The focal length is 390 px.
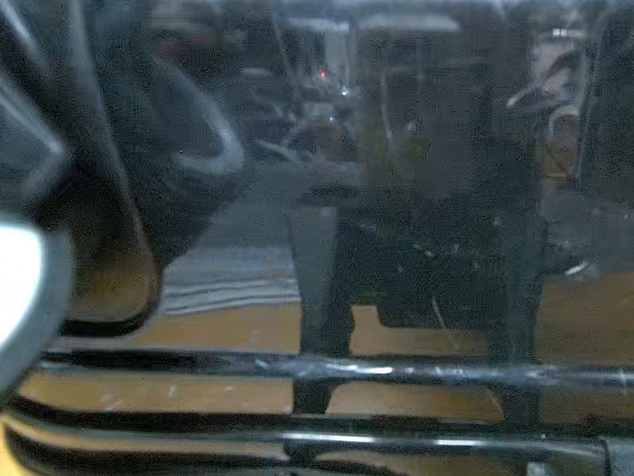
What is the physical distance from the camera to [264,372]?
8.9 cm

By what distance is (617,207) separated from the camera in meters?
0.061

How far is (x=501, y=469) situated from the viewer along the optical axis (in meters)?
0.084

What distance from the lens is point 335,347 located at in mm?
83

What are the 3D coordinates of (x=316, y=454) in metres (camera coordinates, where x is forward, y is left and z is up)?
(0.090, 0.000, -0.047)

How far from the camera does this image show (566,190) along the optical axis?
0.202 feet

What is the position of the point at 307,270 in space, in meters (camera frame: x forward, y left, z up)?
(0.077, 0.001, -0.006)

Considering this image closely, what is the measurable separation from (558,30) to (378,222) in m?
0.039

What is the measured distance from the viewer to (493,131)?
60 millimetres

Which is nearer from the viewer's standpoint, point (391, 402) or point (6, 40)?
point (6, 40)

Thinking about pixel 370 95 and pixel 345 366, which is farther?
pixel 345 366

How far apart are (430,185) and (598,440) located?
71mm

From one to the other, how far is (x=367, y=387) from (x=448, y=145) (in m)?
0.052

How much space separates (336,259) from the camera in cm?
7.5

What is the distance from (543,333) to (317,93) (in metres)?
0.061

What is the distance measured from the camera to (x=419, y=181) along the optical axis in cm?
6.6

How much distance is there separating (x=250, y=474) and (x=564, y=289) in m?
0.081

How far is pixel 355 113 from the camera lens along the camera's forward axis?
6.4 cm

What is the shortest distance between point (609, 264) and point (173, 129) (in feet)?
0.259

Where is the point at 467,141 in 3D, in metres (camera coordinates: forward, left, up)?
(0.062, -0.025, 0.015)

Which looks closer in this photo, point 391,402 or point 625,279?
point 625,279
